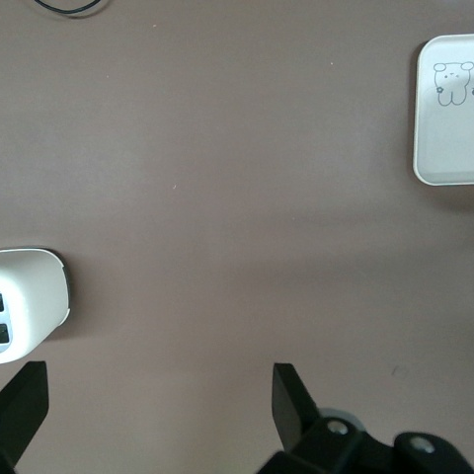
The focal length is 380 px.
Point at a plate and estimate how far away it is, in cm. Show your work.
Pixel: (455, 86)
Edge pixels: (455, 36), (455, 184)
Size in the image = 184 - 36 = 148 px
True size ≈ 22.0 cm
Depth = focal length × true size / size in the image = 380 × 22.0 / 148 = 56.5 cm
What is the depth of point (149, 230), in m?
0.613
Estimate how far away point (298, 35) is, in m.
0.574
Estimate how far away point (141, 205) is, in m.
0.608
